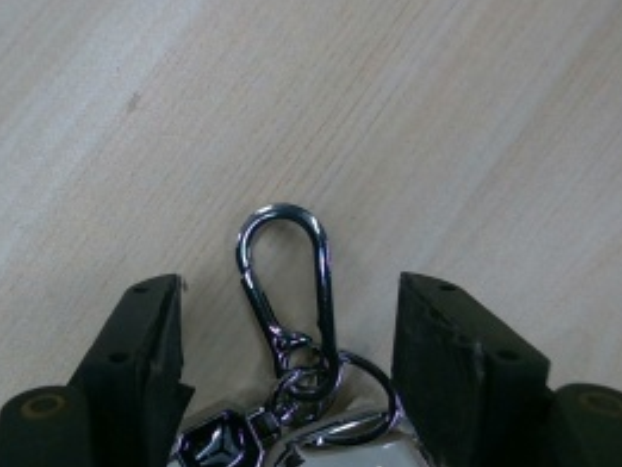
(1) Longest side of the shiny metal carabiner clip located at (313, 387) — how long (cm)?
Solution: 4.5
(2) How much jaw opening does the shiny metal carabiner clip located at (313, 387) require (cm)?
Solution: 1.8
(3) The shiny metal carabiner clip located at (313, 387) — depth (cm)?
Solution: 11.8
